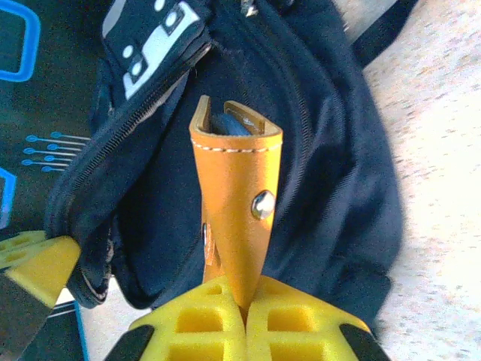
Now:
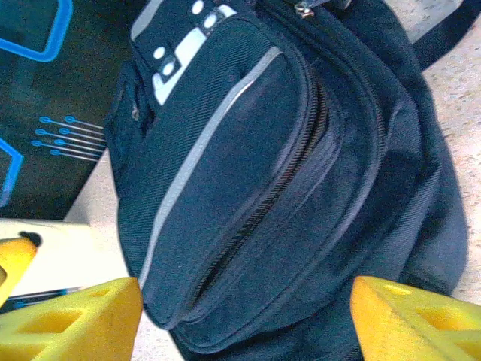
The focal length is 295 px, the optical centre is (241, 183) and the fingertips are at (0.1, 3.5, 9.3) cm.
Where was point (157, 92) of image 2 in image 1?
[127, 92]
